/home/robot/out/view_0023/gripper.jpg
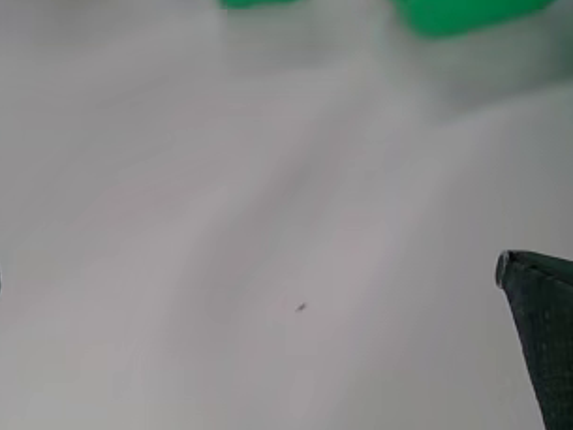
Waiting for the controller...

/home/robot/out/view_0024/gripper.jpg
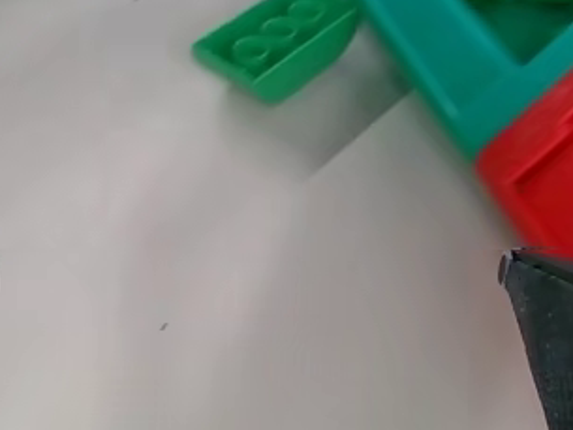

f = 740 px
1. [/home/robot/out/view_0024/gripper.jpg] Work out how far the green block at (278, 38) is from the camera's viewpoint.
26.6 centimeters
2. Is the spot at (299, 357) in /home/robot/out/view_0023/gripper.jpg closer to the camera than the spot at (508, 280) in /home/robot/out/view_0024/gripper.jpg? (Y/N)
N
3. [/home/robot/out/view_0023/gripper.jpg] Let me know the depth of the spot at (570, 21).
24.7 centimeters
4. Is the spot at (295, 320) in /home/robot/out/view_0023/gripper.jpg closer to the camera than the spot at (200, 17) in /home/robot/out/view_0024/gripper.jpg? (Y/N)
Y
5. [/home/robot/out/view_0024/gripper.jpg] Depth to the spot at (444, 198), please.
24.5 centimeters
